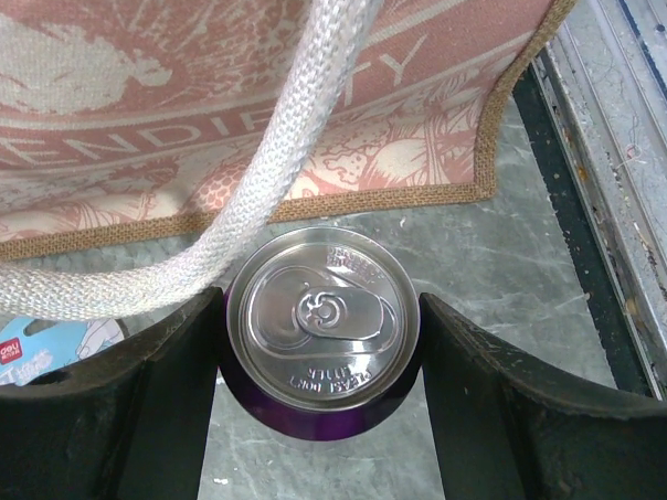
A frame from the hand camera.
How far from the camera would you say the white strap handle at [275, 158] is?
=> approx. 92 mm
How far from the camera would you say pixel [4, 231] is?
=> approx. 254 mm
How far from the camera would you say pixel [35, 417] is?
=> approx. 52 mm
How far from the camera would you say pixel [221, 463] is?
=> approx. 216 mm
